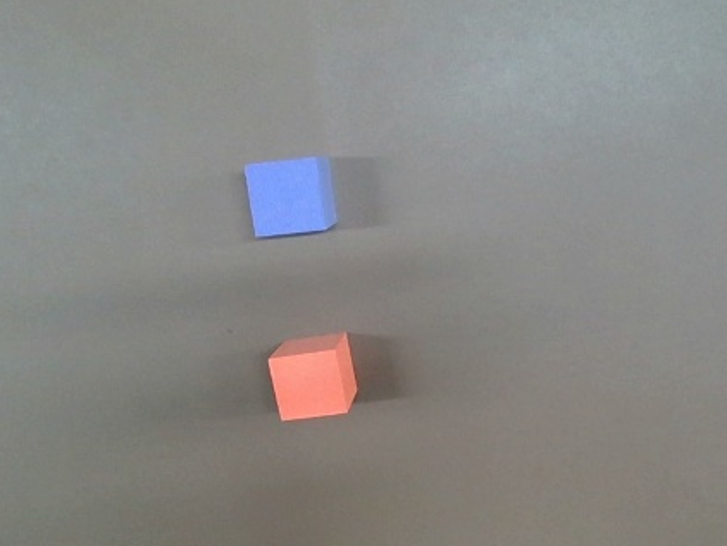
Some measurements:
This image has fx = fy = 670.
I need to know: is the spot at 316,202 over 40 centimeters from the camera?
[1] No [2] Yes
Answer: 2
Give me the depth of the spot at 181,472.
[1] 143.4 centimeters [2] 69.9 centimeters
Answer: 2
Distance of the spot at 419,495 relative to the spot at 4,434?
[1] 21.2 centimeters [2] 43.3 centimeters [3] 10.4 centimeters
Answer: 2
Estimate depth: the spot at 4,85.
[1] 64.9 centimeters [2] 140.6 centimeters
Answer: 1
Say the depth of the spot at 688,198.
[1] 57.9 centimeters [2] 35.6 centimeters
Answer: 1
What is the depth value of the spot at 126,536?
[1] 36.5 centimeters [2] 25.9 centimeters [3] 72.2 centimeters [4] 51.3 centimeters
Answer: 3
